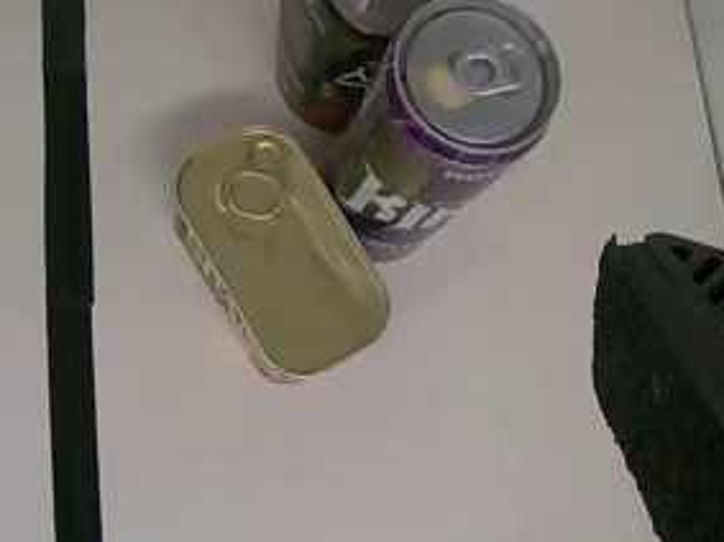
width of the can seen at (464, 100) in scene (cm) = 5.1
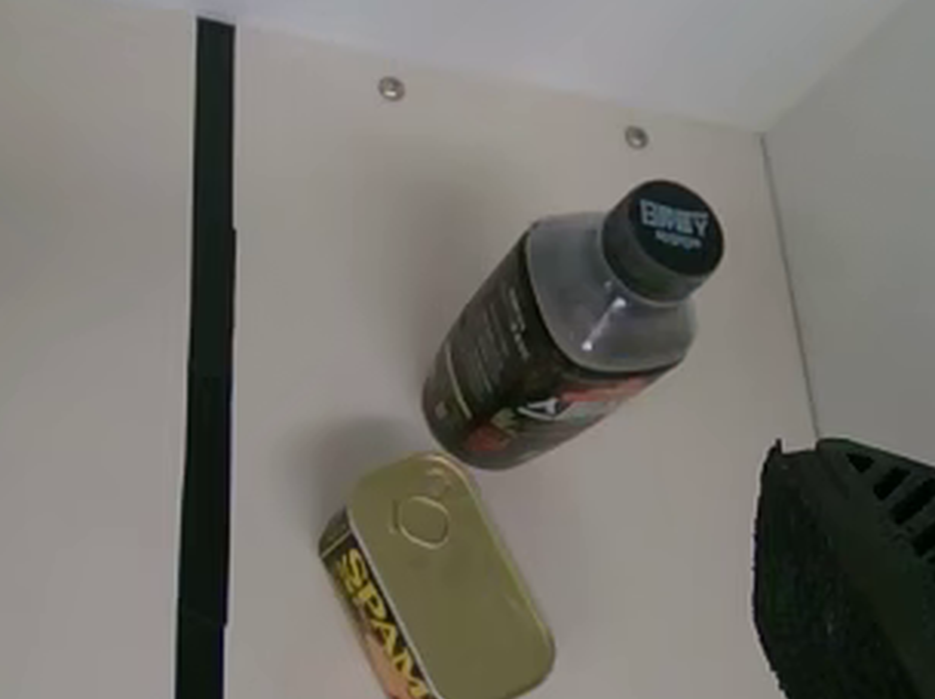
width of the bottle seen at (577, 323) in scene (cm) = 7.1
